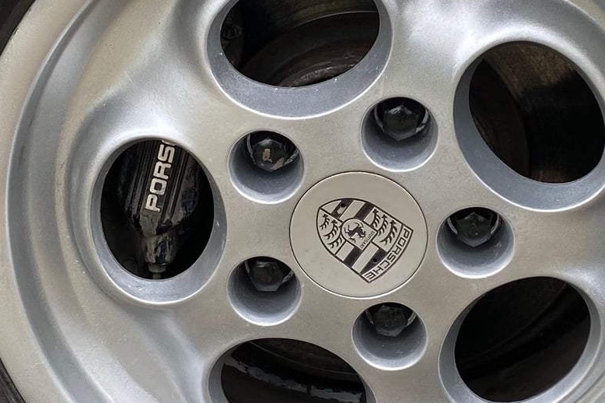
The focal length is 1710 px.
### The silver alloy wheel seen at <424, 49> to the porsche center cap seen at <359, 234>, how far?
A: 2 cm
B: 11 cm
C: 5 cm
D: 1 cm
B: 11 cm

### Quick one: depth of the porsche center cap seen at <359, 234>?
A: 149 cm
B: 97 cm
B: 97 cm

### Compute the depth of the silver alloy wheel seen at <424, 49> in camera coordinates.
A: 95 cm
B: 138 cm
A: 95 cm

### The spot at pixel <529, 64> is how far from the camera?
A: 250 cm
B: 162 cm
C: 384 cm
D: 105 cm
D: 105 cm

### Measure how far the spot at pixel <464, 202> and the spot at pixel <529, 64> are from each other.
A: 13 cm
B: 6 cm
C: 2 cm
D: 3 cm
A: 13 cm

